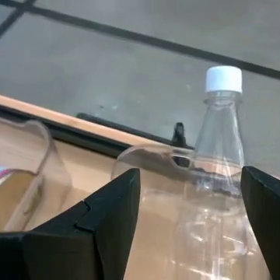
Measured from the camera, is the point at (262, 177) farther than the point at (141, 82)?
No.
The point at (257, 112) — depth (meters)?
1.37 m.
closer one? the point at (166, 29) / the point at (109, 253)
The point at (109, 253).
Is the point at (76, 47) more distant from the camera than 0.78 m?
Yes.
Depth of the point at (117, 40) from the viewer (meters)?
1.66 m.
